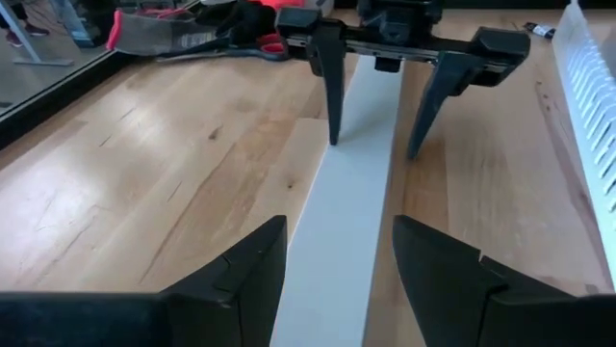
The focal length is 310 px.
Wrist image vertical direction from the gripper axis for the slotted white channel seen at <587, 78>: up
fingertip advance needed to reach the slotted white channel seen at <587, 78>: 0.168 metres
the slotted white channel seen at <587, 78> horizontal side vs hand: right
